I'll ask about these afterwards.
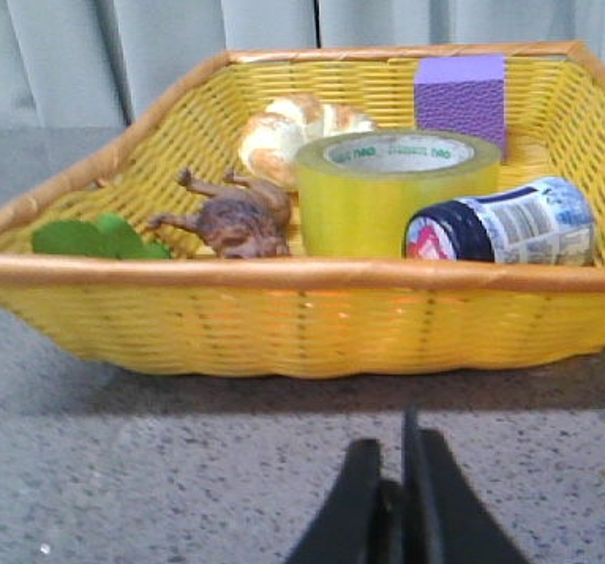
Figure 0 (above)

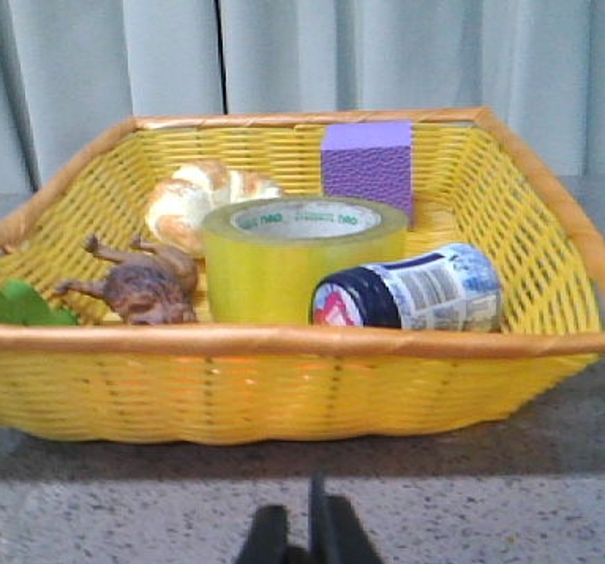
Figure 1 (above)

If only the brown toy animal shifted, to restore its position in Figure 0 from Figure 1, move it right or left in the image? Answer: right
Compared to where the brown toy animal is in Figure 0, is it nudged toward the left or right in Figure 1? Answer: left
